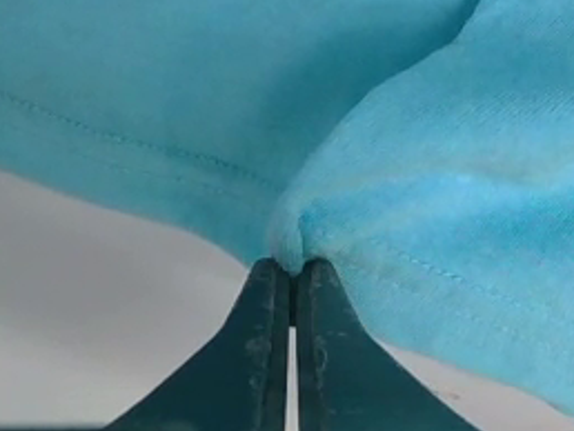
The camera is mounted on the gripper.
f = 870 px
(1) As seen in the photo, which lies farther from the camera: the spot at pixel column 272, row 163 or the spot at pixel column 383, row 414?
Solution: spot at pixel column 272, row 163
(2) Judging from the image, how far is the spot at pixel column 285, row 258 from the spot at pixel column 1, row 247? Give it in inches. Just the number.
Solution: 3
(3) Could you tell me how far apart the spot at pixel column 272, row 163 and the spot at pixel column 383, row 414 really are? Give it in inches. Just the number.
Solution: 4
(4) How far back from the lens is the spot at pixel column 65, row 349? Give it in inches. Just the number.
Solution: 9
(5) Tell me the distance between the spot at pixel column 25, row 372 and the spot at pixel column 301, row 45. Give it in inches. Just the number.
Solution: 5
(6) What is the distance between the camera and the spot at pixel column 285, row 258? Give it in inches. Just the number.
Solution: 6
